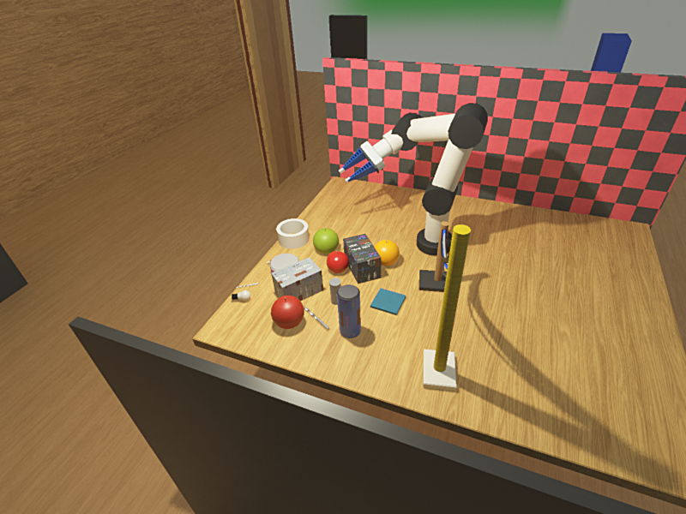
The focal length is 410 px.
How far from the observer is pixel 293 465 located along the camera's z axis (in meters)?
0.706

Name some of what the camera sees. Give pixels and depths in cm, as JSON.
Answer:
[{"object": "box", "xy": [298, 280], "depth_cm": 106.2}, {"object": "can", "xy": [349, 311], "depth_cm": 93.7}, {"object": "tile", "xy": [388, 301], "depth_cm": 107.9}]

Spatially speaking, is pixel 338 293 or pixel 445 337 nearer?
pixel 445 337

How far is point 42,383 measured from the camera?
1802 mm

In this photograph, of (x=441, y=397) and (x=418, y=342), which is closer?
(x=441, y=397)

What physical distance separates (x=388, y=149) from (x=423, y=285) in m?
0.412

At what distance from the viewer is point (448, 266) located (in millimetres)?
724

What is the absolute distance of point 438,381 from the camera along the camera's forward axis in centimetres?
87.7

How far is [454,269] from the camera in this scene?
2.351 ft

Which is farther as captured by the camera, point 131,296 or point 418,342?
point 131,296

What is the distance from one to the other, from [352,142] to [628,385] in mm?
1112

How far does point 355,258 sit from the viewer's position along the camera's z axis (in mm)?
1119

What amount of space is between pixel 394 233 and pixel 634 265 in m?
0.677

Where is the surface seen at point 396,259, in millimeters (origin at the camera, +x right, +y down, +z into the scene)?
(152, 6, 1179)

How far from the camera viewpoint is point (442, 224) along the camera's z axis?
1.016m

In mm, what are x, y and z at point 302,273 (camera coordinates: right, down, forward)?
(-106, 44, 1081)

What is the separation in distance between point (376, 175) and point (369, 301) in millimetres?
651

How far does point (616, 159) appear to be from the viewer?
1.236 m
